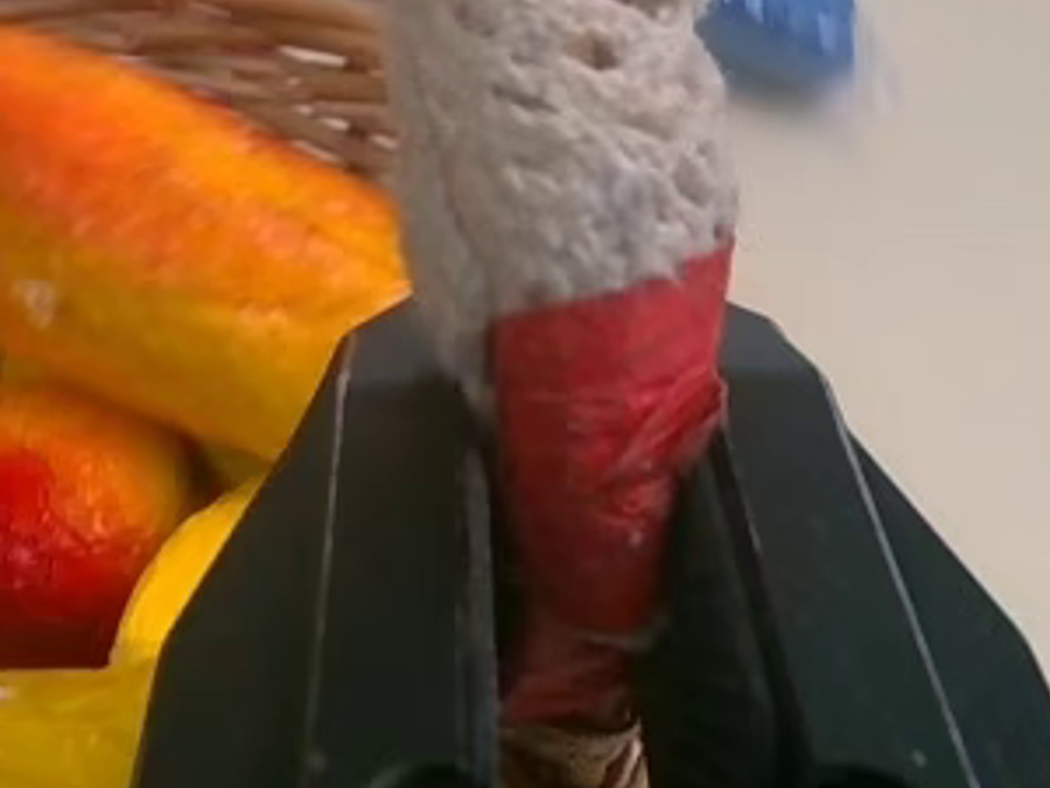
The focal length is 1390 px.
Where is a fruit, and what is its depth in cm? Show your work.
Pixel: (148, 250)
Opposite edges: (41, 369), (172, 86)
Size in pixels = √((172 - 41)² + (369 - 86)²) = 312 px
Physical size ≈ 4.4 cm
Depth = focal length × physical size / size in pixels = 1390 × 4.4 / 312 = 19.6 cm
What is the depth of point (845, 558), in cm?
6.3
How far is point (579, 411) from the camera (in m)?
0.067
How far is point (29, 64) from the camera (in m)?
0.195
